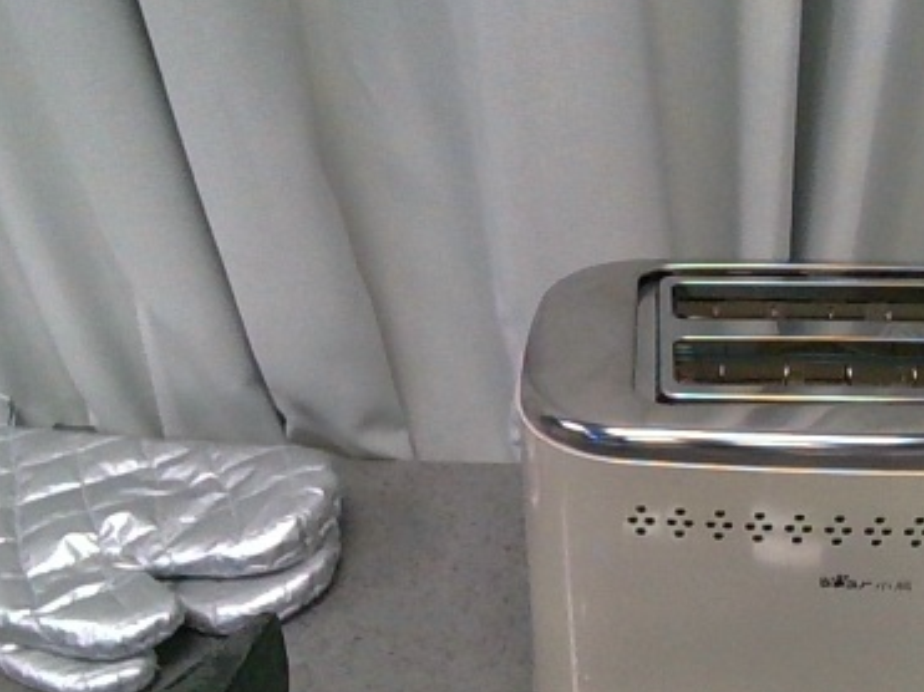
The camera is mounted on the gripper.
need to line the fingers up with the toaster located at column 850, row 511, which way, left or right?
Looks like right.
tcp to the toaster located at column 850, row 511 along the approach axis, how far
0.192 m or so.
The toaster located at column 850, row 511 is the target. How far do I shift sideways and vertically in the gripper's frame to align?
Shift 0.076 m to the right and 0.121 m down.
